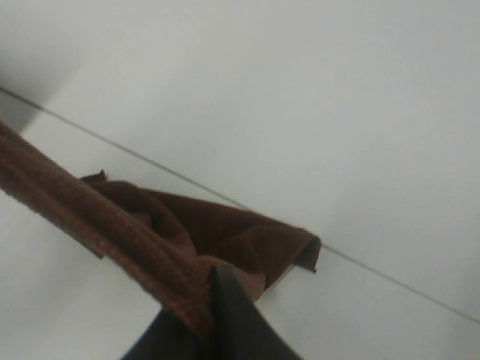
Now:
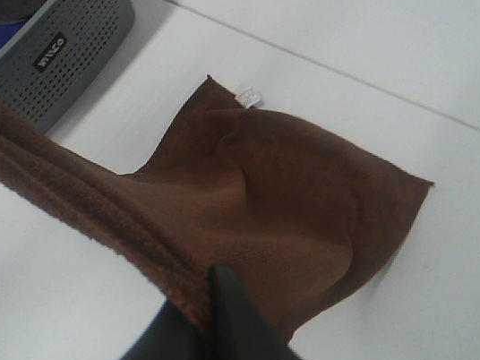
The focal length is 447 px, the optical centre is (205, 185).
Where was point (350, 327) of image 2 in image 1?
out of view
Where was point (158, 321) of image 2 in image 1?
on the gripper
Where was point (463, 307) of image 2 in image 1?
out of view
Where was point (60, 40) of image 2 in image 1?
out of view
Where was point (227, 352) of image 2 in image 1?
on the gripper
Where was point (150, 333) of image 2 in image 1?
on the gripper
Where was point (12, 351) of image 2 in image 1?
out of view
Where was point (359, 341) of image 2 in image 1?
out of view
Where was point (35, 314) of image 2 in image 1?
out of view
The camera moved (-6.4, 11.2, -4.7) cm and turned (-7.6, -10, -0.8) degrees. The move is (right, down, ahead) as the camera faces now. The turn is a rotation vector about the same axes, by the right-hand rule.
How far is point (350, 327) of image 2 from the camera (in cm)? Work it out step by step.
Same point in image 1: out of view, so can't triangulate
Depth ≈ 47.4 cm
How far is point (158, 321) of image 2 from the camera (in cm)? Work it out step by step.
Same point in image 1: it moves with the camera, so can't triangulate
Depth ≈ 8.9 cm
